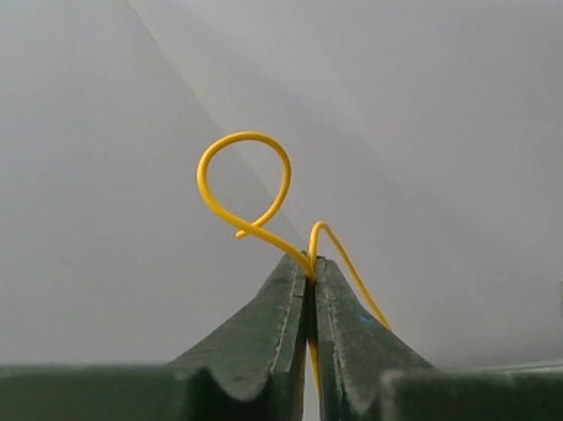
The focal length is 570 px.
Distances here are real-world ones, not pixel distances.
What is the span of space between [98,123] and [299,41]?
0.304m

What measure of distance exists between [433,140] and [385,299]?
1.140 feet

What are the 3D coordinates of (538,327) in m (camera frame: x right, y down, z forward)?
(0.397, 0.180, 0.859)

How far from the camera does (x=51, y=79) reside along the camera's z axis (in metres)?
0.785

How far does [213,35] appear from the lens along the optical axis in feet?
2.757

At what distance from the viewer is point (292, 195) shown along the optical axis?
3.160 ft

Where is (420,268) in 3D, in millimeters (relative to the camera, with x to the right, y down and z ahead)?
(226, 94, 916)

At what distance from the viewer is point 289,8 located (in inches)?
29.41

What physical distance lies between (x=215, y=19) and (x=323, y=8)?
0.178 metres

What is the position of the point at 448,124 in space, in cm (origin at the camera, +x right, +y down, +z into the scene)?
(22.0, -11.3, 73.8)

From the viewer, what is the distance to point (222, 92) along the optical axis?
901mm

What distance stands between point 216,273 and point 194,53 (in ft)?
1.109

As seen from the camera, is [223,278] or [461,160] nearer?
[461,160]

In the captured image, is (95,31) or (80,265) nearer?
(80,265)

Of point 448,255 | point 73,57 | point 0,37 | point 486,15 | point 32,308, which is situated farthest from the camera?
point 448,255

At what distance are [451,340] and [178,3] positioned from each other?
0.689m

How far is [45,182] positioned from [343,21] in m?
0.433

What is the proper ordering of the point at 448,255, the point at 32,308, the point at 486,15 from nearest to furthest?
the point at 486,15 → the point at 32,308 → the point at 448,255

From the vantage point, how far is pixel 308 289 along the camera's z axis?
131mm

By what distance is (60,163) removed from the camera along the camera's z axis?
768 mm

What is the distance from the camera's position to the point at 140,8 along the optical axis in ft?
2.884

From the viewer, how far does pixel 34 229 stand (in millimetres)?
726

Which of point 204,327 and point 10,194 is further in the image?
point 204,327
